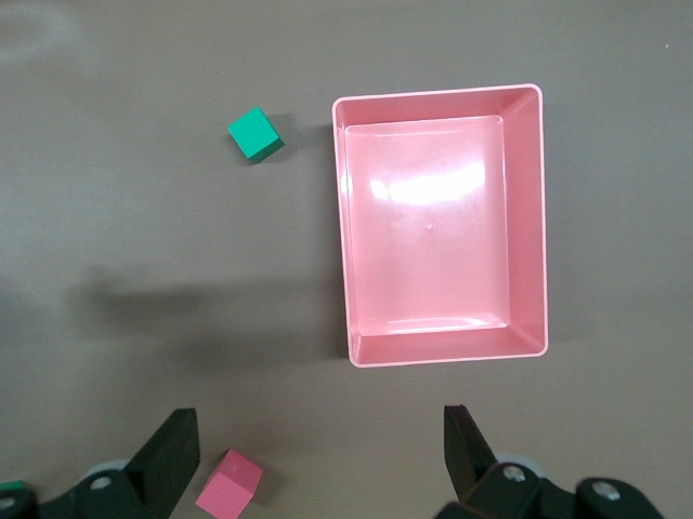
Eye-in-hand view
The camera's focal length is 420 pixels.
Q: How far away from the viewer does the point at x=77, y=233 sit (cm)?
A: About 59.6 cm
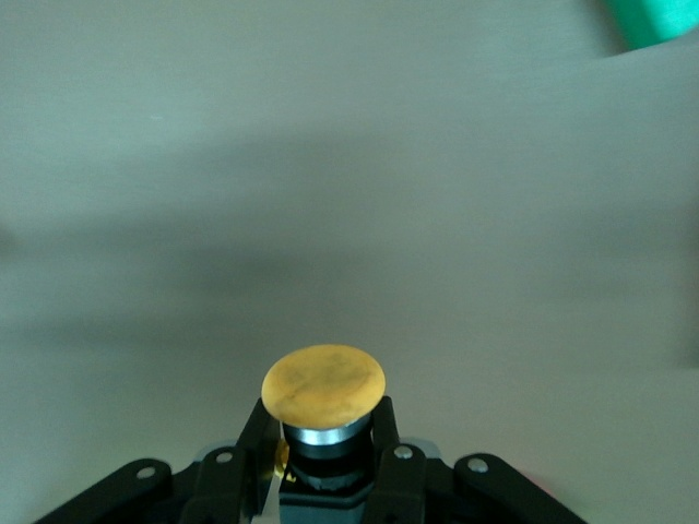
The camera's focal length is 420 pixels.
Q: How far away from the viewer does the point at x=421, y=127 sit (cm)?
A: About 35.6 cm
